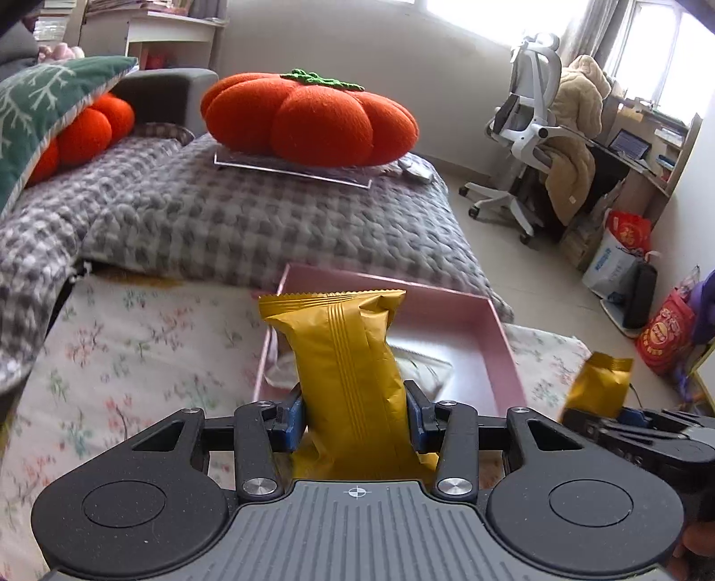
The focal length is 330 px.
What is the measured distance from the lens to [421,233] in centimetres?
43.0

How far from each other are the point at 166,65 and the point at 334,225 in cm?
187.0

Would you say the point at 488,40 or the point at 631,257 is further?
the point at 488,40

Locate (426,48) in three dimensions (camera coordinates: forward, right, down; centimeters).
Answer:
(157.7, 42.1, -162.3)

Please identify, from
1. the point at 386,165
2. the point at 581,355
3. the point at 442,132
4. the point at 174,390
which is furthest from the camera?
the point at 442,132

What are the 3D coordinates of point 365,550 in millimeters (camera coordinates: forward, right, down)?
(45, 1, 40)

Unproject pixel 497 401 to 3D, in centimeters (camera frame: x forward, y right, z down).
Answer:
(33.3, 15.1, 10.1)

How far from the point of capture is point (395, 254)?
15.64 inches

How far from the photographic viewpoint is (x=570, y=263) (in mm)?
1627

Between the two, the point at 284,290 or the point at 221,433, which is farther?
the point at 284,290

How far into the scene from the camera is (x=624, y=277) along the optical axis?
1.258 meters

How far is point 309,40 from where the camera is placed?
1.490m

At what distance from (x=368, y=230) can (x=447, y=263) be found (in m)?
0.109

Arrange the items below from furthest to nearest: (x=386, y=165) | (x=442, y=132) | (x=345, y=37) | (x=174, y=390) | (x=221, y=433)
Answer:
(x=442, y=132) > (x=345, y=37) > (x=386, y=165) > (x=174, y=390) > (x=221, y=433)

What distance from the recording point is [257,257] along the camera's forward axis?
36.5 cm

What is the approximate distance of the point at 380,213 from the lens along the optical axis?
43.6cm

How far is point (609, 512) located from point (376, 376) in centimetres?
8.9

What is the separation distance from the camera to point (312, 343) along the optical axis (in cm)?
12.4

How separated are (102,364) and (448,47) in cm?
230.8

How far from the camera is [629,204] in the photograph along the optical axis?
1251 mm

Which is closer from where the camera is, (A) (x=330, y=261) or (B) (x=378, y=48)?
(A) (x=330, y=261)

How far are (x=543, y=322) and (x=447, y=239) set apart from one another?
89.2 cm

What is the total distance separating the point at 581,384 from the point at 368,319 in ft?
0.640
